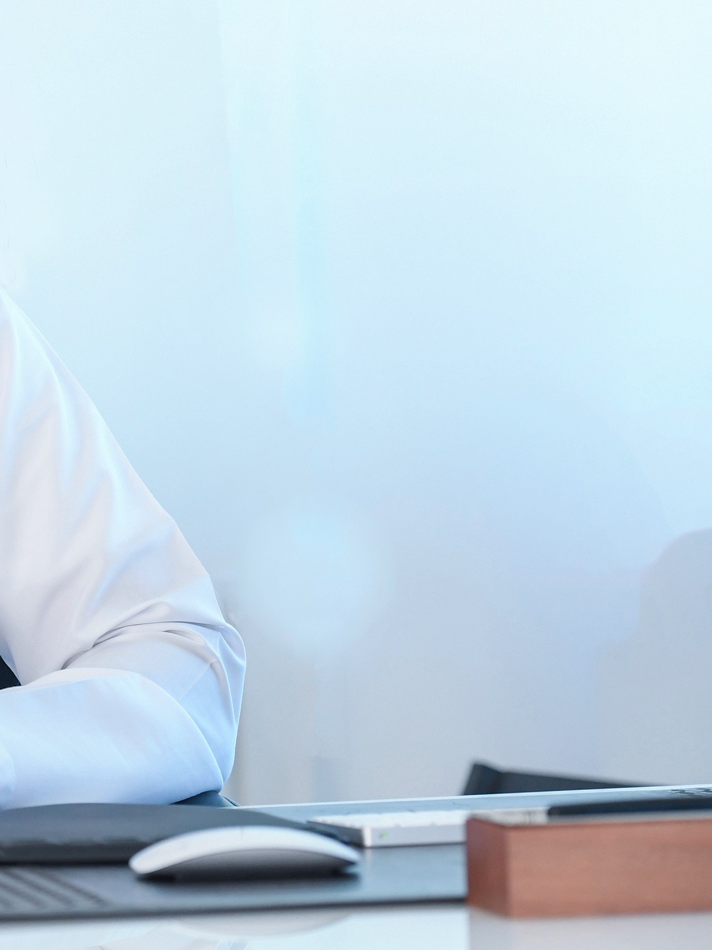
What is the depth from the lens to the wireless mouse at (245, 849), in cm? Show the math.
Edges: (129, 860), (359, 852)
Real size parallel to the image plane ~ 11.3 cm
Size in pixels = sqrt((359 - 129)**2 + (860 - 852)**2) = 230 px
Focal length ~ 5410 px
Distance from the camera = focal length * real size / size in pixels = 5410 * 11.3 / 230 = 265.8 cm
